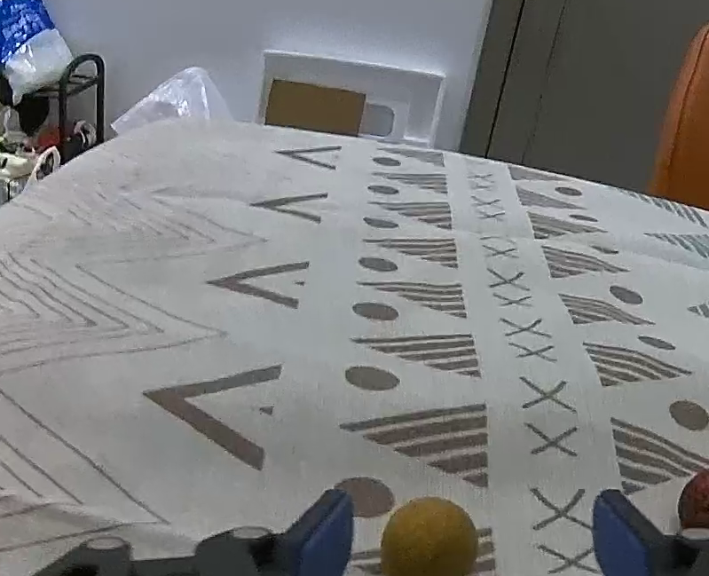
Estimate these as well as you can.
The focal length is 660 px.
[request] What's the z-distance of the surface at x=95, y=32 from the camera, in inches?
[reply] 64.7 inches
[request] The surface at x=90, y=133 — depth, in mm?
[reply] 1724 millimeters
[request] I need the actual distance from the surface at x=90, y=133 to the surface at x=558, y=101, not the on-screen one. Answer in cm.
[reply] 126.4 centimeters
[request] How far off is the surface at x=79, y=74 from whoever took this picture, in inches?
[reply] 65.4 inches
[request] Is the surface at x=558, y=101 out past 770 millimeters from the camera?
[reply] yes
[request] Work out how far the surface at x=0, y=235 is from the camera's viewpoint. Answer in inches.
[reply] 11.8 inches
